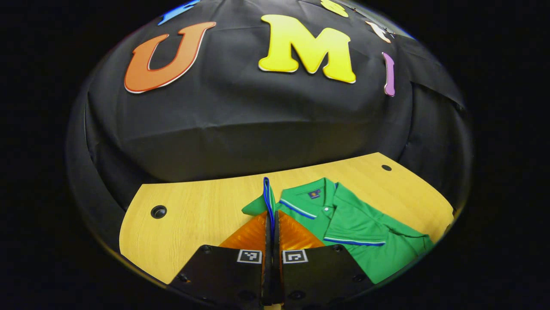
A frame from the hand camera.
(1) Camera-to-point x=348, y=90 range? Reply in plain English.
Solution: The distance from the camera to point x=348, y=90 is 35.0cm.
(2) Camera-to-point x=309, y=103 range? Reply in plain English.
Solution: The distance from the camera to point x=309, y=103 is 34.3cm.
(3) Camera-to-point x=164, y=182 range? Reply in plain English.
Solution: The distance from the camera to point x=164, y=182 is 33.0cm.
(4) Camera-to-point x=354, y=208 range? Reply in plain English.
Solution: The distance from the camera to point x=354, y=208 is 26.2cm.
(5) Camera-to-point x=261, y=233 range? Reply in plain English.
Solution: The distance from the camera to point x=261, y=233 is 9.7cm.
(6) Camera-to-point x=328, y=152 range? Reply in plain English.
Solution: The distance from the camera to point x=328, y=152 is 45.4cm.
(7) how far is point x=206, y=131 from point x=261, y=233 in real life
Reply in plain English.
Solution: A string stretched from point x=261, y=233 to point x=206, y=131 would measure 30.0cm.
